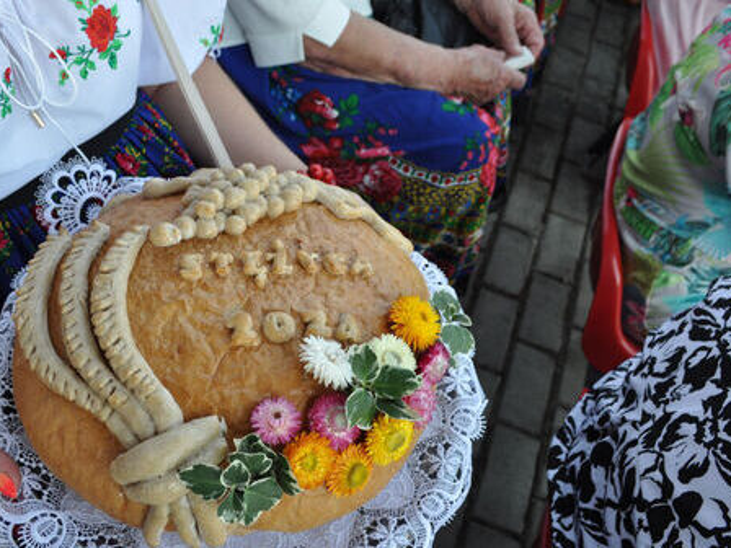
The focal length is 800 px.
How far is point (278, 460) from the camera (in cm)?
58.4
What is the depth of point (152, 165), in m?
0.83
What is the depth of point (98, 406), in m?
0.59
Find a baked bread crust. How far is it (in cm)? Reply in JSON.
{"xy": [206, 338], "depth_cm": 61.0}
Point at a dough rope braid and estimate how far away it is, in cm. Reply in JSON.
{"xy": [85, 336], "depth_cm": 59.7}
